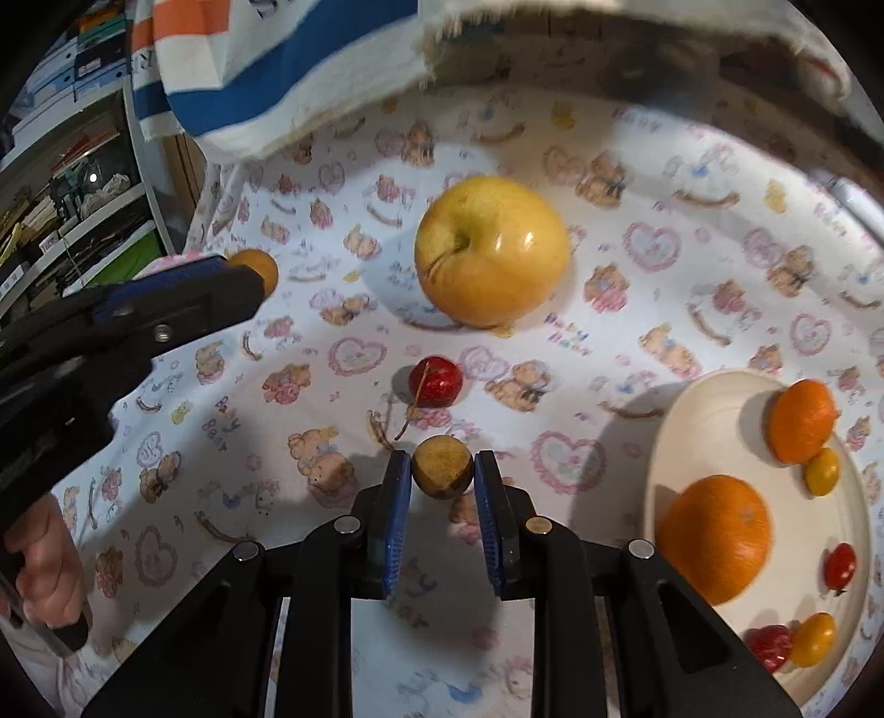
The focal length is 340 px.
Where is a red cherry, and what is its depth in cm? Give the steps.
Pixel: (435, 381)
Opposite edges: (408, 382), (463, 382)
Size in the image = 463 - 408 = 55 px
Actual size ≈ 2.7 cm
Distance = focal length * actual size / size in the image = 340 * 2.7 / 55 = 16.7 cm
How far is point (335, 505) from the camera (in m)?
0.13
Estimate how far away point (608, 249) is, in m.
0.19
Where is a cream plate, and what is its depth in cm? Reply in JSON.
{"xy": [691, 437], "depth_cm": 13.5}
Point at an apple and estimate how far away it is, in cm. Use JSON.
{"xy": [492, 252], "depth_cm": 16.1}
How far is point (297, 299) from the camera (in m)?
0.25
